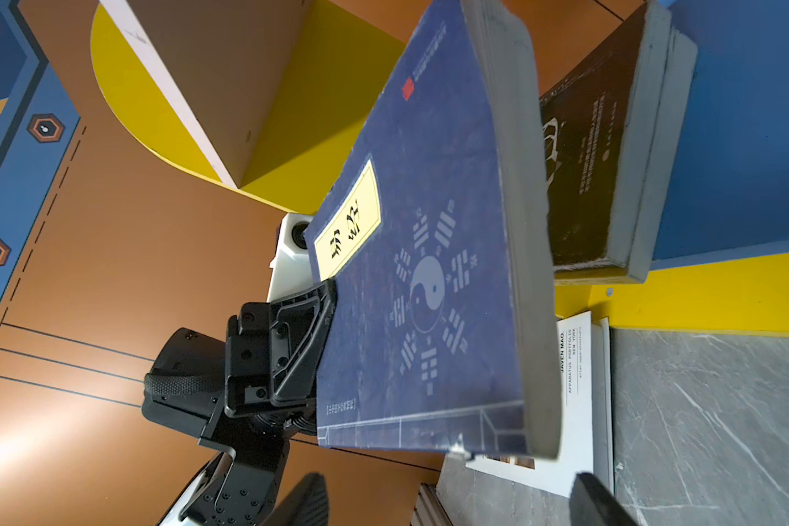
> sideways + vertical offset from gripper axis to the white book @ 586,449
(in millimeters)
Right 137 mm / down 209 mm
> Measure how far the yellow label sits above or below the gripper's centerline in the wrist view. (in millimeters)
Up 29 mm
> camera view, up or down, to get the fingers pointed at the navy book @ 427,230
Up
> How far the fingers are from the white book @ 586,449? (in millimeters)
Roughly 312 mm
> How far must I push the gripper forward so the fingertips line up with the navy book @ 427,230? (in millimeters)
Roughly 58 mm
